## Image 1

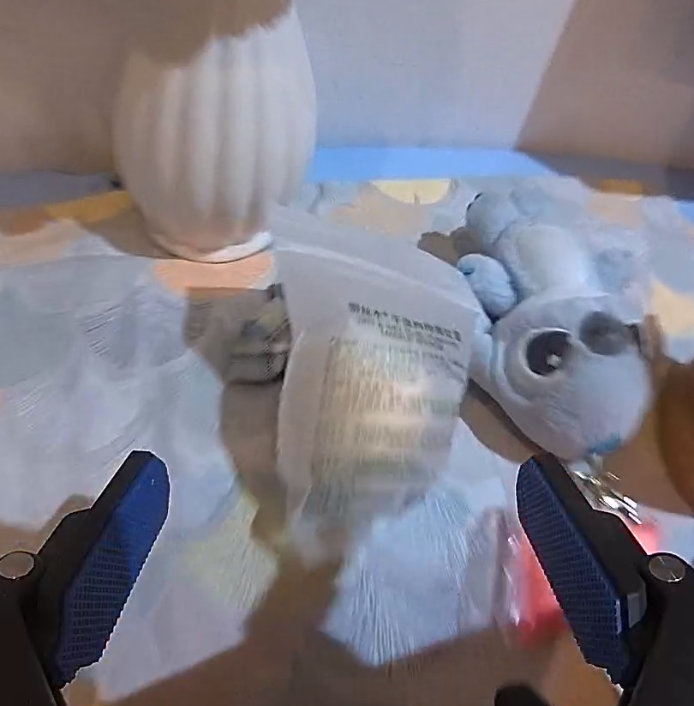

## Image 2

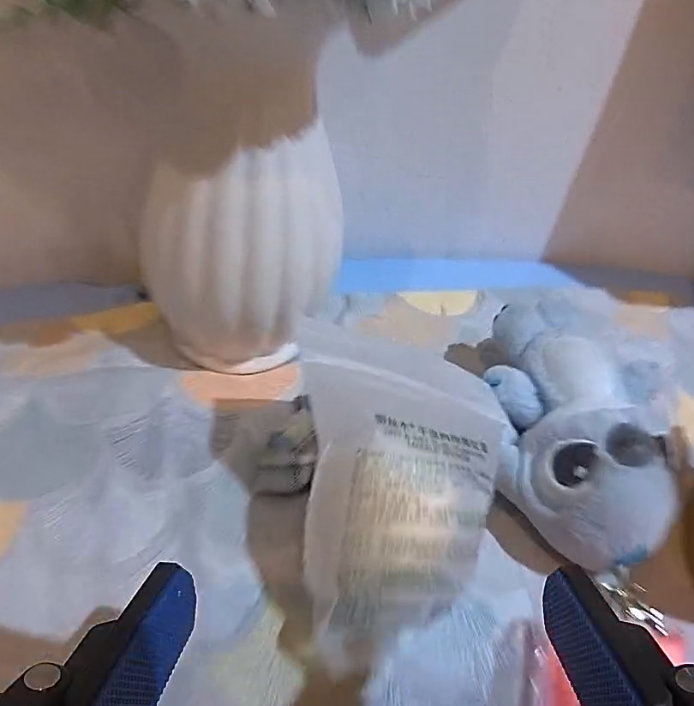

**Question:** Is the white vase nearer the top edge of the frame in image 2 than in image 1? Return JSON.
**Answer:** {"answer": "no"}

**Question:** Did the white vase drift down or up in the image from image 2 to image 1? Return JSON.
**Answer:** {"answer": "up"}

